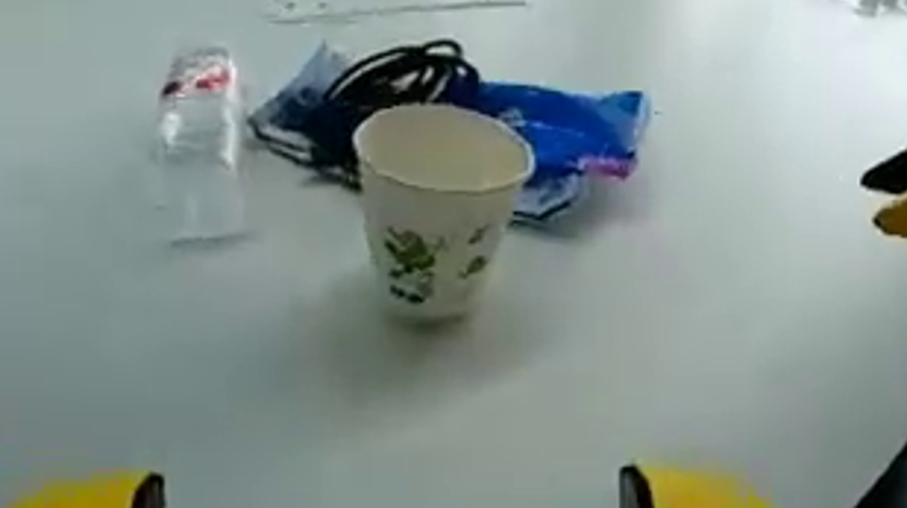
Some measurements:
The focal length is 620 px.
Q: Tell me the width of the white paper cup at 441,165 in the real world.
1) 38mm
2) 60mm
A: 2
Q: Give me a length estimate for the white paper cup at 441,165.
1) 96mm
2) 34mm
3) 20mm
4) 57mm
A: 1
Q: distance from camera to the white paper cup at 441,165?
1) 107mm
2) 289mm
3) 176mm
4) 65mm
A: 2
